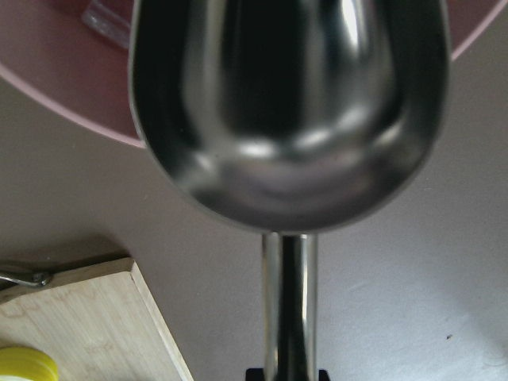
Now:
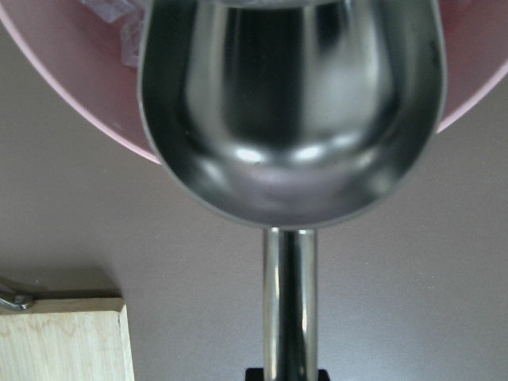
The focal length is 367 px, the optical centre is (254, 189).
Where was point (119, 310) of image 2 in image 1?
[130, 270]
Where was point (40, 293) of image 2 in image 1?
[54, 267]
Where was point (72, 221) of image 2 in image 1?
[59, 199]
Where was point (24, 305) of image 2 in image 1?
[43, 282]
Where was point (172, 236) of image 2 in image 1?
[160, 193]
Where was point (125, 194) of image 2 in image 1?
[102, 164]
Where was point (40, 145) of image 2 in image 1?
[1, 135]
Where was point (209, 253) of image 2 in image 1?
hidden
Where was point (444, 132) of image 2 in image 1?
hidden
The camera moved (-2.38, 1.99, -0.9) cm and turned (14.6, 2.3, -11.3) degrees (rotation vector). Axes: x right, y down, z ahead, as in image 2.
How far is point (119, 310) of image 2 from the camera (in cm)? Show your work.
In image 1: (130, 270)
Lens distortion: small
With the camera's turn undone = (130, 270) rotated by (-14.6, -2.3, 11.3) degrees = (77, 346)
Disparity in x = 77 - 119 = -42 px
Pixels from centre = 77 - 254 = -177 px
Depth = (focal length * move right - pixels from centre * move ahead) / disparity = (367 * (-2.38) - (-177) * (-0.9)) / (-42) = (-873.46 - 159.3) / (-42) = -1032.76 / (-42) = 24.6 cm
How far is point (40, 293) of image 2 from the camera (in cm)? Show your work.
In image 1: (54, 267)
Lens distortion: small
With the camera's turn undone = (54, 267) rotated by (-14.6, -2.3, 11.3) degrees = (-5, 327)
Disparity in x = -5 - 40 = -45 px
Pixels from centre = -5 - 254 = -259 px
Depth = (focal length * move right - pixels from centre * move ahead) / disparity = (367 * (-2.38) - (-259) * (-0.9)) / (-45) = (-873.46 - 233.1) / (-45) = -1106.56 / (-45) = 24.6 cm
